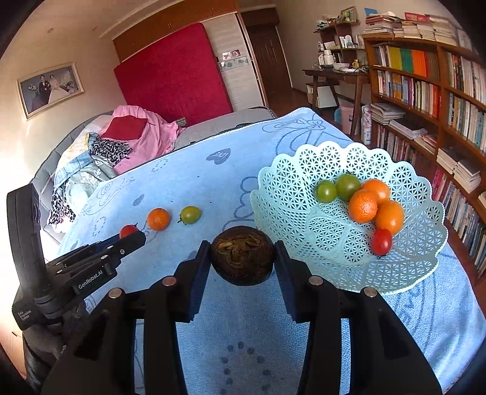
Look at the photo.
Input: Can you tell whether the dark brown fruit at pixel x=242, y=251 is broader than 75 millimeters? Reply YES or NO.
Output: NO
Input: Depth to the dark brown fruit at pixel x=242, y=251, please. In millimeters, please. Reply in plain English.
Output: The estimated depth of the dark brown fruit at pixel x=242, y=251 from the camera is 104 millimeters.
Input: Tell me the distance from the viewpoint to the pale lattice basket at pixel x=318, y=233. In millimeters, please. Reply in plain English.
Output: Measured from the camera, the pale lattice basket at pixel x=318, y=233 is 195 millimeters away.
